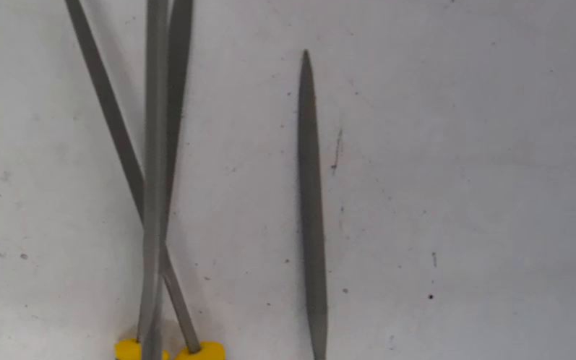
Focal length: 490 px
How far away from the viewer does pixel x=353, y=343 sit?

Roughly 18.4 cm.

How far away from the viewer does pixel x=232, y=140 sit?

Roughly 16.6 cm.

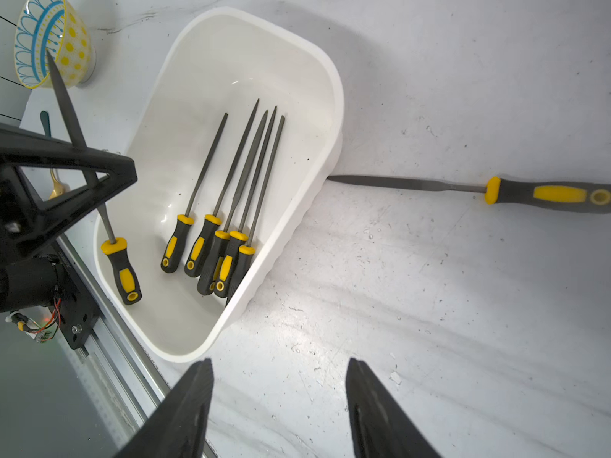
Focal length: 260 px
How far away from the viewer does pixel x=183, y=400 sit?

Roughly 6.7 cm.

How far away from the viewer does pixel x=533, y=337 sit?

Roughly 18.2 cm.

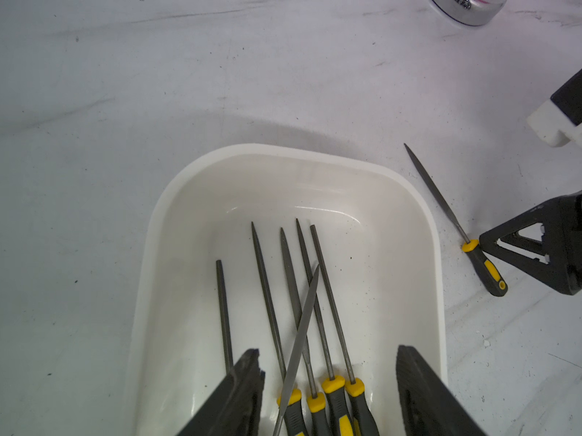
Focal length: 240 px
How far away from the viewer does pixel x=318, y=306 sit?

Roughly 19.2 cm.

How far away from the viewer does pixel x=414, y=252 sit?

Roughly 17.5 cm.

